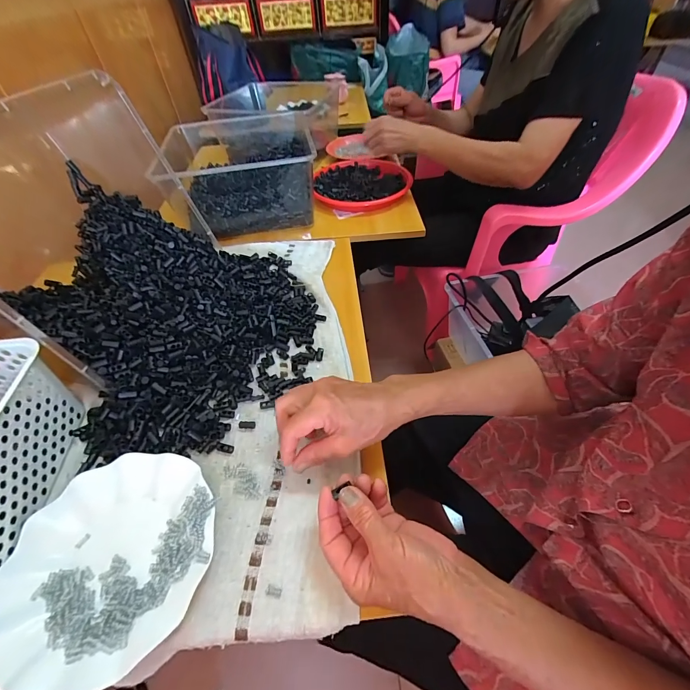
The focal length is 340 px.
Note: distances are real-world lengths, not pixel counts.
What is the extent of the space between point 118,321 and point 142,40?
66.55 inches

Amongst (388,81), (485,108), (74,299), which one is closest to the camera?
(74,299)

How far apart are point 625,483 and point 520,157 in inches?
23.83

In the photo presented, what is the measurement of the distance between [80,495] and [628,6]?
1.03 metres

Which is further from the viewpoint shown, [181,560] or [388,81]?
[388,81]

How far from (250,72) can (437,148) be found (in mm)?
790

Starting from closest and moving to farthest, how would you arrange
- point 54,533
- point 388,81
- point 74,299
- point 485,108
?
point 54,533
point 74,299
point 485,108
point 388,81

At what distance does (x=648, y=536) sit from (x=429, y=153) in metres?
0.70

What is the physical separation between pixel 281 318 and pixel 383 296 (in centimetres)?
76.1

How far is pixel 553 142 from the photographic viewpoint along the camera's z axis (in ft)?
2.04

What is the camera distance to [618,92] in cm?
62.8

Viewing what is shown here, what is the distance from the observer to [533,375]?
363 mm

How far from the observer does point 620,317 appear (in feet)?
0.98

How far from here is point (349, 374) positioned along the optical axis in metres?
0.47

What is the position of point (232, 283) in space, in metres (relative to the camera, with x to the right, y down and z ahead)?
(-0.173, -0.095, 0.536)

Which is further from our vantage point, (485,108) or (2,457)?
(485,108)

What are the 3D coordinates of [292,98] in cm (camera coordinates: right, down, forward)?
(-18.4, -88.5, 122.1)

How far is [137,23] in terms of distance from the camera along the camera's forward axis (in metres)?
1.41

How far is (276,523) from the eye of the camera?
1.149 ft

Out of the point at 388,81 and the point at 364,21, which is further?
the point at 364,21

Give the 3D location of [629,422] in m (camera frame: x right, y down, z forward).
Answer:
(0.268, 0.072, 0.312)

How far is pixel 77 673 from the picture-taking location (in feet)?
0.90

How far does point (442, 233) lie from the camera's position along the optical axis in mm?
847
